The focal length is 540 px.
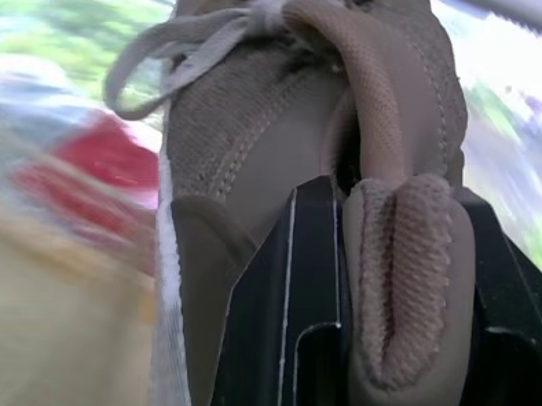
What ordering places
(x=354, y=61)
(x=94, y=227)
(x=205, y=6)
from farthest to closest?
(x=94, y=227)
(x=205, y=6)
(x=354, y=61)

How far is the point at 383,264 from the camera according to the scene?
0.217 feet

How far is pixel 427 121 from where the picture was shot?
10.4cm

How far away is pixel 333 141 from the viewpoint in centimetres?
10.3

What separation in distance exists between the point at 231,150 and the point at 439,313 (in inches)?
2.61

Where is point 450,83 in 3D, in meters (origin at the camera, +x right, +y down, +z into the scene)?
(0.043, -0.029, 0.124)

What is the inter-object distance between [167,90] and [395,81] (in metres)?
0.060

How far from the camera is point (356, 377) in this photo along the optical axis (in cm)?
6.0

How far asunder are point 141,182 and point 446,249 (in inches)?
16.49

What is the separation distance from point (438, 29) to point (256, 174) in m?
0.067

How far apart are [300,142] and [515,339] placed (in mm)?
61

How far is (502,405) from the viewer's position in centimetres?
6.0

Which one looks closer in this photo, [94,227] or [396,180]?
[396,180]

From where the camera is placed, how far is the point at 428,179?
0.071 m

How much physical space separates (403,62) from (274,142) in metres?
0.031

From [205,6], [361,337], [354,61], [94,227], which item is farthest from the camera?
[94,227]

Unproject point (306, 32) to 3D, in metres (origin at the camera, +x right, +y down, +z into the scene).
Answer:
(0.008, -0.038, 0.117)

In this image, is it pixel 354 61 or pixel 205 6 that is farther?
pixel 205 6

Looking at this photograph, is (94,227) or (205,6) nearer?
(205,6)

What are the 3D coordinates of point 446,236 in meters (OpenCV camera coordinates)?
(0.021, 0.004, 0.064)

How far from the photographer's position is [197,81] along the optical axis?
0.432 feet

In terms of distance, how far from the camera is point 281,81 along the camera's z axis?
0.120 metres

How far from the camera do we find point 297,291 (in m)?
0.064
